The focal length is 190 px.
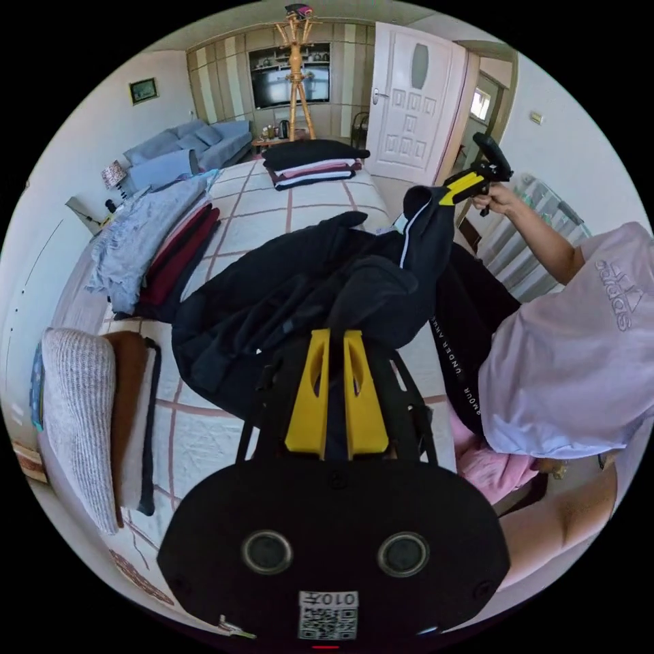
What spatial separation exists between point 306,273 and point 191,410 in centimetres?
34.0

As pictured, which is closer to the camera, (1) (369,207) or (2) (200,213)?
(2) (200,213)

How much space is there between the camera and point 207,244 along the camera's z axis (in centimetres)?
42.5

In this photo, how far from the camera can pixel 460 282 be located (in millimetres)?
431

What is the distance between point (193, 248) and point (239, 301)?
8.56 inches

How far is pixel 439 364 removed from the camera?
329 mm

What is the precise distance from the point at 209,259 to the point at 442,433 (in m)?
0.643

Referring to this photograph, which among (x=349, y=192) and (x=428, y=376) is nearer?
(x=428, y=376)

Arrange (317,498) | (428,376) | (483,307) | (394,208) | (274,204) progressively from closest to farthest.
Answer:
(317,498)
(428,376)
(483,307)
(274,204)
(394,208)

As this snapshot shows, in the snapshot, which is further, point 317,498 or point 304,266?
point 304,266

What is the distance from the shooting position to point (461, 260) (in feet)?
1.515

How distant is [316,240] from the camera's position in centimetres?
38.4

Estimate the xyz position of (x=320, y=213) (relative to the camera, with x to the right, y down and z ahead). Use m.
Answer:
(-0.025, -0.342, 0.483)

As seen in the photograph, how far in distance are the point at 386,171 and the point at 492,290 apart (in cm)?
227.5

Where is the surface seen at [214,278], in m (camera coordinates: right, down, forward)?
(-0.257, -0.123, 0.375)

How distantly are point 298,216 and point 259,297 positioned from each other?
295 millimetres

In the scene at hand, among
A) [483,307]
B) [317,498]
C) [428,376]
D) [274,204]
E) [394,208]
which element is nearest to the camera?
[317,498]

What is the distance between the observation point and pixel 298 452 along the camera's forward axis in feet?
0.200

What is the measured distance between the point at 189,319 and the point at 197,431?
19.8 cm

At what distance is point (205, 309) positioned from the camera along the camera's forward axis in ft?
1.043

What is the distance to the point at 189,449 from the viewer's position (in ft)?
0.805

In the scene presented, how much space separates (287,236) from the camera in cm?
42.1

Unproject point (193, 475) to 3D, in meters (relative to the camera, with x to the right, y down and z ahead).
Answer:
(-0.237, 0.248, 0.226)
